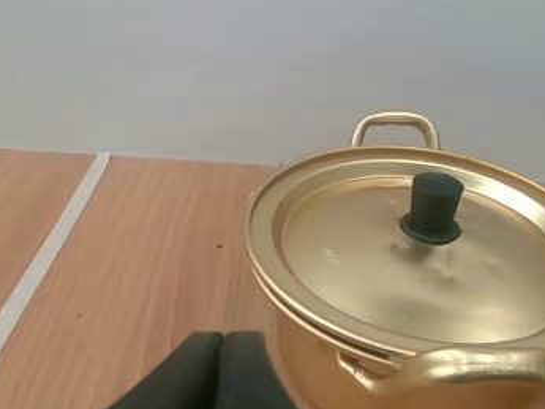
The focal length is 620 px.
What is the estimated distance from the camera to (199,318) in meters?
0.338

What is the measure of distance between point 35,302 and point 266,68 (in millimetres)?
230

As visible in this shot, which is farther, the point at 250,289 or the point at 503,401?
the point at 250,289

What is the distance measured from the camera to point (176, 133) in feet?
1.606

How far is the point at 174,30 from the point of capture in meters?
0.447

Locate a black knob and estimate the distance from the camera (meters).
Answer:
(432,206), 0.268 meters

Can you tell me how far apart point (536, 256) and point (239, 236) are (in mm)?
195

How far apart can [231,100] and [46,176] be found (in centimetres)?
15.0

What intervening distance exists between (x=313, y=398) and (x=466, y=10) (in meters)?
0.295

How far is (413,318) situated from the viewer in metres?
0.238

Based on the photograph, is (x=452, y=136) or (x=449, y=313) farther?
(x=452, y=136)

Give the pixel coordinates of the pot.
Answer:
[414,398]

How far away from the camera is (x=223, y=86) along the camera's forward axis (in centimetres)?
46.7

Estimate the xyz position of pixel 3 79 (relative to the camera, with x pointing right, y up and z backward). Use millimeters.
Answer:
(-202, 94, -473)

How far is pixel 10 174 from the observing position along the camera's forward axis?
0.469 m

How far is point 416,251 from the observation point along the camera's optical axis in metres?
0.267

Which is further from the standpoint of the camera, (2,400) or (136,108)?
(136,108)

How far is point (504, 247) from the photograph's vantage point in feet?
0.909

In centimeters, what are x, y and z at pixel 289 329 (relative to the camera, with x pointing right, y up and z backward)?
(0.8, -5.4, -26.4)
